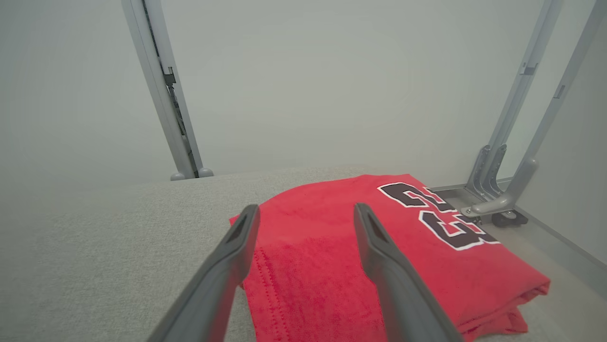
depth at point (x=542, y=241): 70.2 cm
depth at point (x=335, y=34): 55.8 cm
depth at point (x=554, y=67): 59.4 cm
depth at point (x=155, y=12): 48.7 cm
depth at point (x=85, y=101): 53.2 cm
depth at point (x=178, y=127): 61.1 cm
